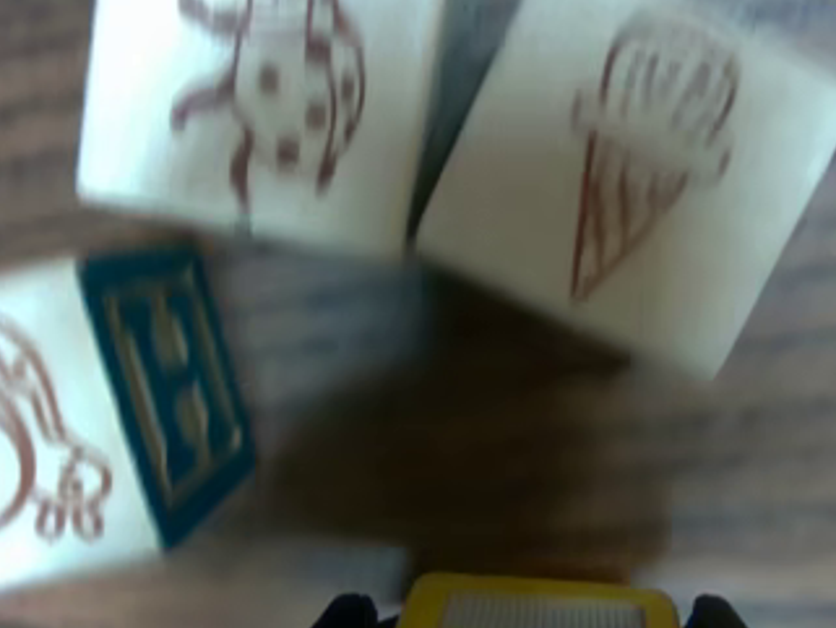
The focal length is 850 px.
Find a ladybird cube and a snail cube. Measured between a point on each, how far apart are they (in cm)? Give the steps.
Ladybird cube: pixel (272, 9), depth ~ 7.1 cm
Snail cube: pixel (22, 410), depth ~ 7.8 cm
Difference in the image plane ~ 4.3 cm
Depth difference = 7.8 - 7.1 = 0.7 cm
Distance = sqrt(difference in the image plane**2 + depth difference**2) = sqrt(4.3**2 + 0.7**2) = 4.4 cm
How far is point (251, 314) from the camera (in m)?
0.107
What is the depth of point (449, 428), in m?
0.108
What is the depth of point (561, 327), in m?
0.106
